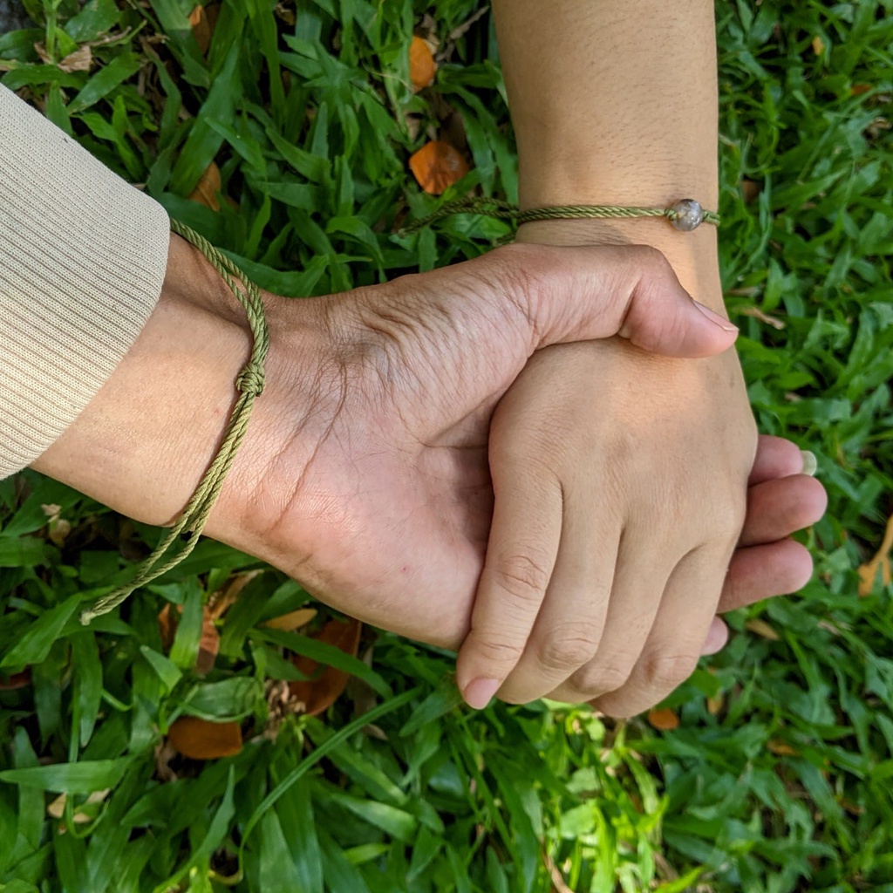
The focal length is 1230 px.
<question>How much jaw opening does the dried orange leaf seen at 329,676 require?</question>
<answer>1.7 cm</answer>
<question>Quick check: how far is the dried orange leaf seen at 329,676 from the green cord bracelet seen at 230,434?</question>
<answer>11.2 cm</answer>
